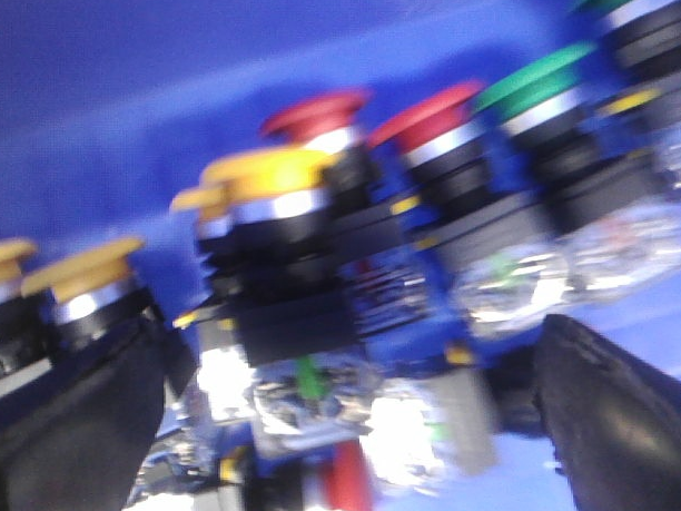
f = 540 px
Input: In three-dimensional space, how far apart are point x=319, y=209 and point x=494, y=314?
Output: 6.4 cm
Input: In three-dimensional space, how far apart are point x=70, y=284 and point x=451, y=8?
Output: 15.0 cm
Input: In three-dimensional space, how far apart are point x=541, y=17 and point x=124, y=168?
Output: 15.4 cm
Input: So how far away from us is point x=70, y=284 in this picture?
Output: 15.8 cm
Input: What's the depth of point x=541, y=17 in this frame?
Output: 18.6 cm
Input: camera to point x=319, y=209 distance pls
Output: 15.2 cm
